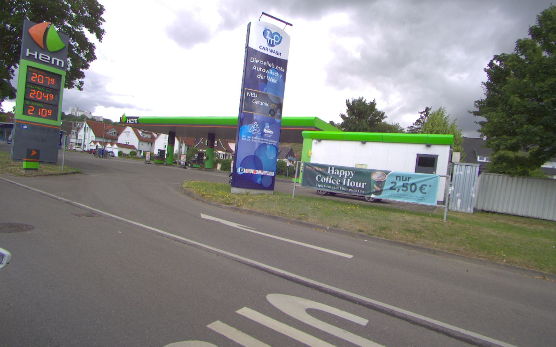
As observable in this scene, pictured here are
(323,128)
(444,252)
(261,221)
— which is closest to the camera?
(444,252)

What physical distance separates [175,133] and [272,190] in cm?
2976

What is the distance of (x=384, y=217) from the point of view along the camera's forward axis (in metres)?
9.33

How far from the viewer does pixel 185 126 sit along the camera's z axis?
101ft

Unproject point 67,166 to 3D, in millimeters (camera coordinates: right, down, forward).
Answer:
(-14189, -928, 19167)

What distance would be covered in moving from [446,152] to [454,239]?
12.4 meters

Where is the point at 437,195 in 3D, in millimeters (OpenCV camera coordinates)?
(5224, 465, 9460)

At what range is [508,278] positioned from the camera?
5.81 meters

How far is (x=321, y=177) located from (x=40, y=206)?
8949 mm

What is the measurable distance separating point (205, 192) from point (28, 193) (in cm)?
588

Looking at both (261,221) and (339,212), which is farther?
(339,212)

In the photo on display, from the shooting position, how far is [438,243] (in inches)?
289

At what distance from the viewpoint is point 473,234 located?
25.9 ft

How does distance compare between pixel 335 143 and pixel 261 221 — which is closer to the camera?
pixel 261 221

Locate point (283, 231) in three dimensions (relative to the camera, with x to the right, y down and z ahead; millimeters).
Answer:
(123, 1329, 7886)

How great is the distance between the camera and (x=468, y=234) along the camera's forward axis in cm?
785

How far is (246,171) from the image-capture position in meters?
12.7

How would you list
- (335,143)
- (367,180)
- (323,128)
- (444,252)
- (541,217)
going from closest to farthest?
(444,252)
(367,180)
(541,217)
(335,143)
(323,128)

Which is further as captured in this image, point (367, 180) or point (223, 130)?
point (223, 130)

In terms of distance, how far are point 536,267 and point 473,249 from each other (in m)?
1.17

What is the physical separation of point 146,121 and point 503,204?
3454 centimetres

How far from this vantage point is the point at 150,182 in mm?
15897

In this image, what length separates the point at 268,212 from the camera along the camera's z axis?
9.83m
